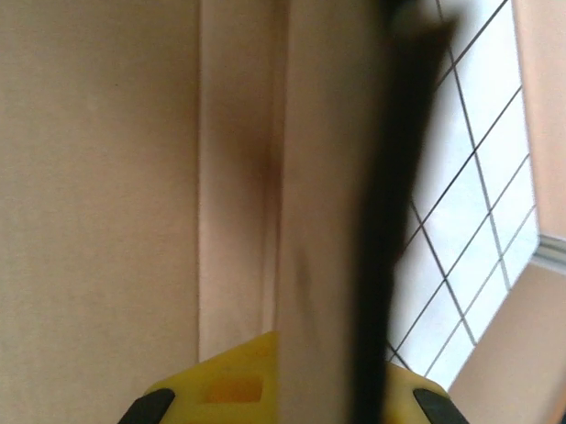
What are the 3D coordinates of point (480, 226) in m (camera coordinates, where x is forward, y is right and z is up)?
(0.418, 0.229, -0.016)

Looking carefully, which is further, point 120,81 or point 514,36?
point 514,36

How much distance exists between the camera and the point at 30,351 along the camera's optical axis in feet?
0.542

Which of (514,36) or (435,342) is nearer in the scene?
(514,36)

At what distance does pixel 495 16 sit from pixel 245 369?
1.238 feet

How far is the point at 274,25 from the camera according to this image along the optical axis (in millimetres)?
195

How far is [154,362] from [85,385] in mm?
36

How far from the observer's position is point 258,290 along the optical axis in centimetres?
24.0

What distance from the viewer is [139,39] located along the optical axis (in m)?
0.159

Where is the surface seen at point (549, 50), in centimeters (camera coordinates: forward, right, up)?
(37.7, 27.9, 16.9)

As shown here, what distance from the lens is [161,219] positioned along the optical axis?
187 millimetres

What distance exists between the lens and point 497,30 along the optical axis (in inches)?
12.91

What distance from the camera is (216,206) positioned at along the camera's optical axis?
204 millimetres

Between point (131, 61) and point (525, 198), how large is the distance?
0.506m

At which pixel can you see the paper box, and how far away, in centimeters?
(91, 175), 16.2 centimeters

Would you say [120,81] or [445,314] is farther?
[445,314]

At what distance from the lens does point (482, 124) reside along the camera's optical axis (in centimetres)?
35.7

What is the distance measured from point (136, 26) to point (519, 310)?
0.660m
